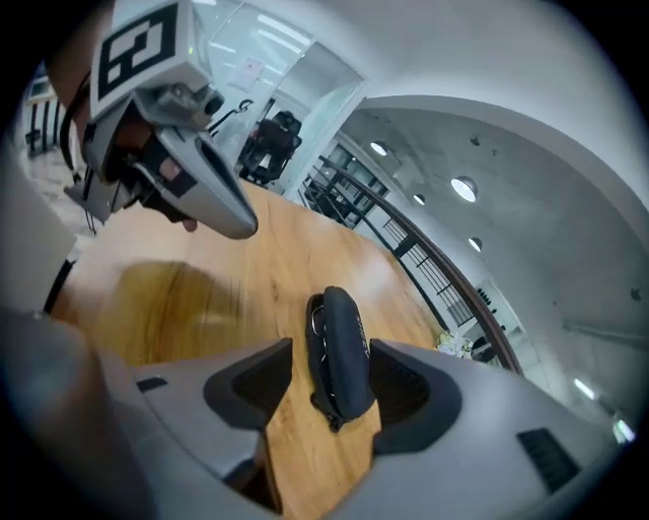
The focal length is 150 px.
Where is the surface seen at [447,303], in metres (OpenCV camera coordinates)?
(3.892, 1.288, 4.135)

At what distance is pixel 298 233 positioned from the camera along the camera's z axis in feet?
1.204

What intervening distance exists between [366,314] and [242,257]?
0.257 metres

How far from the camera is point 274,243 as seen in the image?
28.3cm

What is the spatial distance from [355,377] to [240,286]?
0.169 m

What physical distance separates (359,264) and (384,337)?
0.750 ft

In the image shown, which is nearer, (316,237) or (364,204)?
(316,237)

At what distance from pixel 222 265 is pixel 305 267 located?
148 mm

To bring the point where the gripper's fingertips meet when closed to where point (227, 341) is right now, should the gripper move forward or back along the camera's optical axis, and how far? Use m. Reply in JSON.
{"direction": "forward", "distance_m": 0.022}

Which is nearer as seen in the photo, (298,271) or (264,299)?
(264,299)

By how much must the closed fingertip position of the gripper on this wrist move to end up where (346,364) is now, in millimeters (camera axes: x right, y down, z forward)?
(26, 49, 32)

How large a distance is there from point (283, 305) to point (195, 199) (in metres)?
0.165

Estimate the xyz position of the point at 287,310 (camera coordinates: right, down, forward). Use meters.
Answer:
(-0.055, 0.065, 0.203)

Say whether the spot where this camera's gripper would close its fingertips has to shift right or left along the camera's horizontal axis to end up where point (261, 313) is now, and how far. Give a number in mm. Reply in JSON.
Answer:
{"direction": "left", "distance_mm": 74}

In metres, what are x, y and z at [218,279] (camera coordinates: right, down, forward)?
(-0.134, 0.020, 0.165)

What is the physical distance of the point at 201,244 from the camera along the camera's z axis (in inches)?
7.00

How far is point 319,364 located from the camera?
146 millimetres

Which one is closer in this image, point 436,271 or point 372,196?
point 372,196

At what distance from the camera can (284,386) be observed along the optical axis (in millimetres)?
89

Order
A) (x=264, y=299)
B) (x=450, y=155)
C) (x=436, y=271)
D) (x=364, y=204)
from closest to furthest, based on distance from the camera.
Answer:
(x=264, y=299) → (x=450, y=155) → (x=436, y=271) → (x=364, y=204)

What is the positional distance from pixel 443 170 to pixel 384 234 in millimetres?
3450

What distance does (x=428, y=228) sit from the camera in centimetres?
504.8

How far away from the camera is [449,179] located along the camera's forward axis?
3150 mm

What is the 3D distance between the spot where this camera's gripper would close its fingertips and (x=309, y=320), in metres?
0.083

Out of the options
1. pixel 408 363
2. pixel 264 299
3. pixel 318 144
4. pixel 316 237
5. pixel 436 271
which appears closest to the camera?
pixel 408 363

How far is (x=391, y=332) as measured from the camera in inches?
12.47

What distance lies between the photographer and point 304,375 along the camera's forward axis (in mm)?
154
